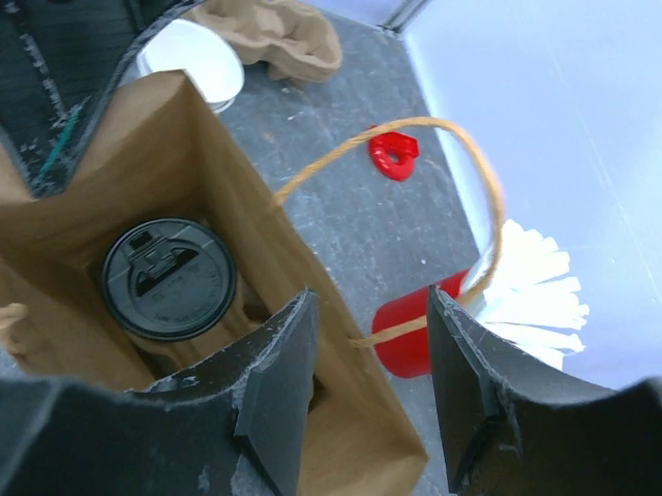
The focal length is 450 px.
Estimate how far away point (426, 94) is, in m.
0.880
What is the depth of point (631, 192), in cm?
63.9
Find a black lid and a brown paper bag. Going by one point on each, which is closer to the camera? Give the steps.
Black lid: pixel (167, 281), depth ≈ 30.3 cm
Brown paper bag: pixel (167, 165), depth ≈ 24.9 cm
Depths: 24.9 < 30.3
Answer: brown paper bag
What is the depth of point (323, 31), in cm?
63.3
